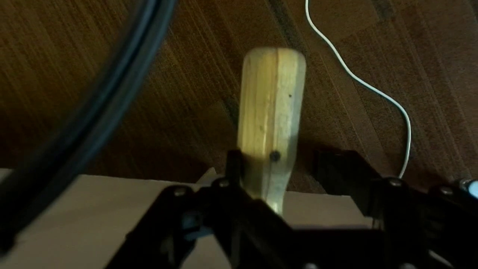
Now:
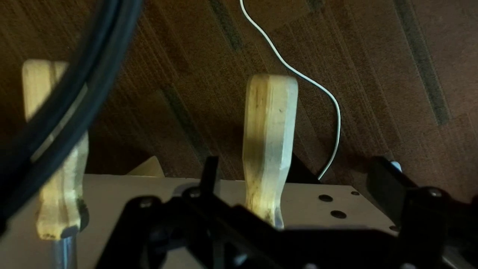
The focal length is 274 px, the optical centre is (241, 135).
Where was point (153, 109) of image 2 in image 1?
[213, 120]
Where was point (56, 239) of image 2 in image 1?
hidden
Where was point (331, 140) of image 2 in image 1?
[400, 155]
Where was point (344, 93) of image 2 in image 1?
[415, 106]
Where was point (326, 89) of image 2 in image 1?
[395, 101]
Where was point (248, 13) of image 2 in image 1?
[313, 23]
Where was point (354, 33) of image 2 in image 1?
[428, 42]
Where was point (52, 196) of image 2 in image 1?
hidden
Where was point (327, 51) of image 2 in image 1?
[397, 61]
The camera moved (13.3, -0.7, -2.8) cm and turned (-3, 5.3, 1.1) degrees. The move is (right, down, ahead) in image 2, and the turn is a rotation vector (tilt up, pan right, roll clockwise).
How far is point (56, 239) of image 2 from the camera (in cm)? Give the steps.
Same point in image 1: hidden, so can't triangulate
Estimated depth ≈ 19.7 cm
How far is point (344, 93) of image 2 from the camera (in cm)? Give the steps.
Same point in image 1: (415, 106)
Lens distortion: small
Corrected for the turn = (415, 106) rotated by (3, -5.3, -1.1) degrees = (382, 90)
Shift in x = 382 − 344 = 38 px
Pixels from centre = 382 − 241 = 141 px
Depth = (focal length × move right − pixels from centre × move ahead) / shift = (274 × 13.3 − 141 × (-2.8)) / 38 = (3644.2 − (-394.8)) / 38 = 4039 / 38 = 106.3 cm
